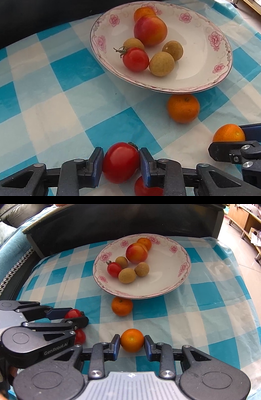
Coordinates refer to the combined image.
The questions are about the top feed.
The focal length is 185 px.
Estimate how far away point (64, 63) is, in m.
0.223
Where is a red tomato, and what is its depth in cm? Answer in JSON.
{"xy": [120, 163], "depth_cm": 13.3}
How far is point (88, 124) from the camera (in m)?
0.180
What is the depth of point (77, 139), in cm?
17.1
